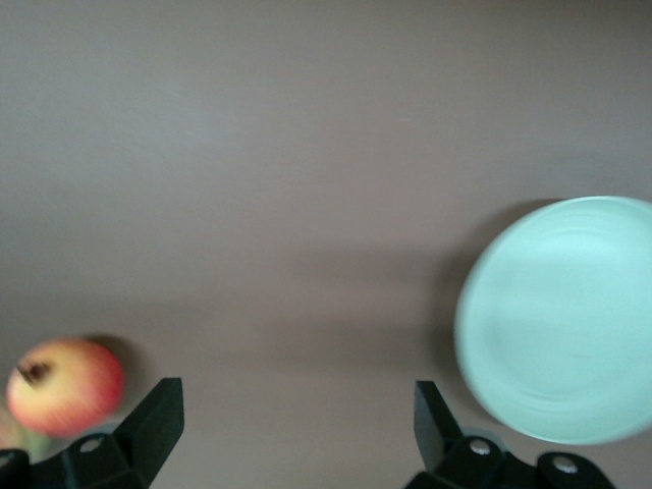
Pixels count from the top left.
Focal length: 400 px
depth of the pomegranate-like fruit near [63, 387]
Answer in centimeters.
30.3 centimeters.

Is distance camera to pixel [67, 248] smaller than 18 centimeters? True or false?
False.

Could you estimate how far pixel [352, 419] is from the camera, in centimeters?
37.8 centimeters.

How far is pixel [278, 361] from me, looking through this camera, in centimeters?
37.1 centimeters.

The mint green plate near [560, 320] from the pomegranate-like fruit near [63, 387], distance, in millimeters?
428 millimeters.

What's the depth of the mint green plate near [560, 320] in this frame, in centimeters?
36.3 centimeters.

